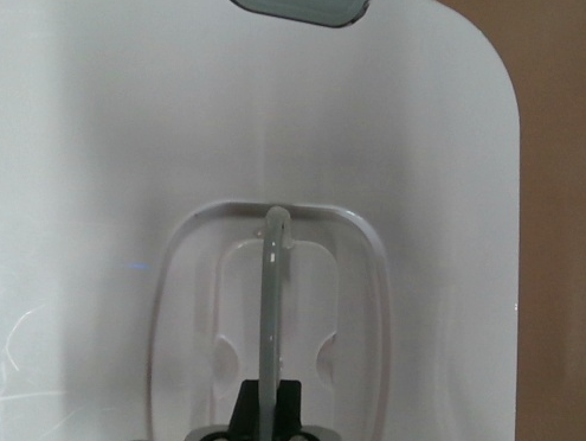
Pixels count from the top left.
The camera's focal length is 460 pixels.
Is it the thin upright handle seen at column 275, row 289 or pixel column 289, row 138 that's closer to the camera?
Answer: the thin upright handle seen at column 275, row 289
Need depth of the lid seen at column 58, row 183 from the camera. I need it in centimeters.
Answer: 17.8 cm
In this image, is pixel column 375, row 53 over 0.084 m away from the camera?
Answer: yes
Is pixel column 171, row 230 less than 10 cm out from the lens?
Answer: no
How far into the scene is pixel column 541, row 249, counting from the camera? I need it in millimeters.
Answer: 408 mm
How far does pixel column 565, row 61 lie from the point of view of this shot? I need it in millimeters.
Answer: 421 mm
